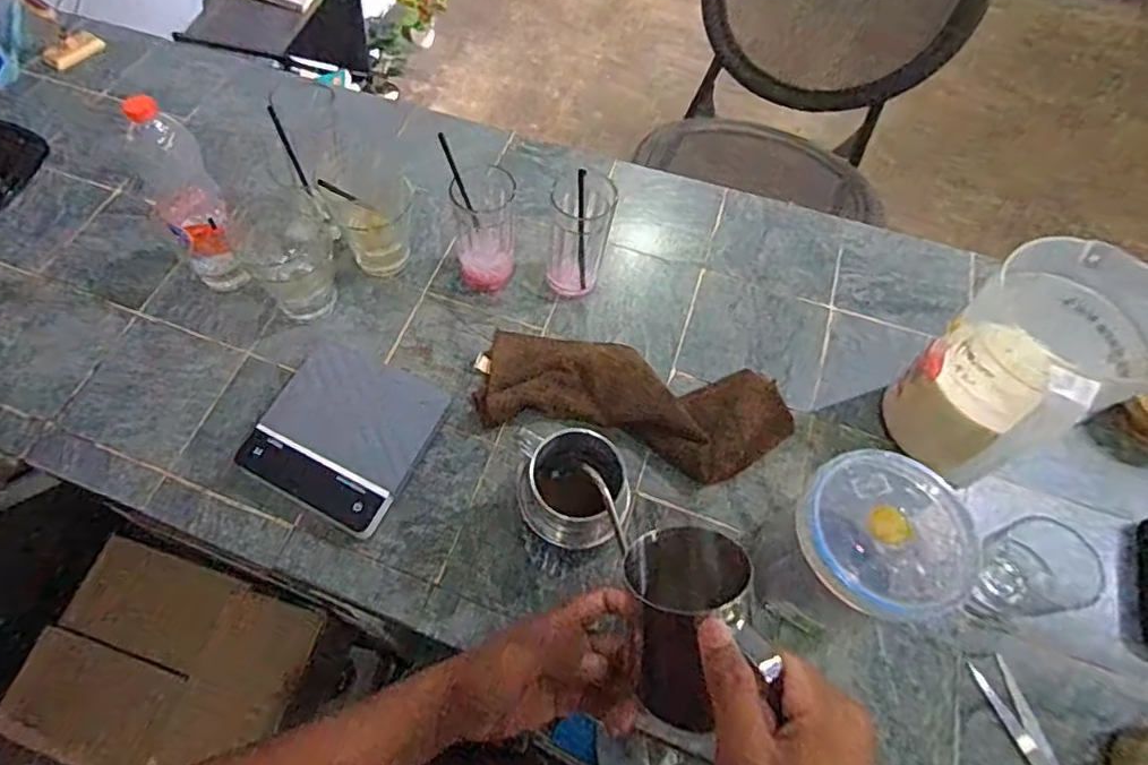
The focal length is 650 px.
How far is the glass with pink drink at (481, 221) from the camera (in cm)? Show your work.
Opposite edges: (481, 164), (481, 292)
Actual size ≈ 13.8 cm
Apparent size = 292 − 164 = 128 px
Depth = focal length × actual size / apparent size = 650 × 13.8 / 128 = 70.1 cm
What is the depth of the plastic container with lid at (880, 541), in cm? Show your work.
Opposite edges: (754, 548), (980, 548)
Actual size ≈ 18.0 cm
Apparent size = 980 − 754 = 226 px
Depth = focal length × actual size / apparent size = 650 × 18.0 / 226 = 51.8 cm
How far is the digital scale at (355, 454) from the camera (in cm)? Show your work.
Opposite edges: (388, 364), (305, 506)
Actual size ≈ 16.4 cm
Apparent size = √((388 − 305)² + (506 − 364)²) = 164 px
Depth = focal length × actual size / apparent size = 650 × 16.4 / 164 = 65.0 cm
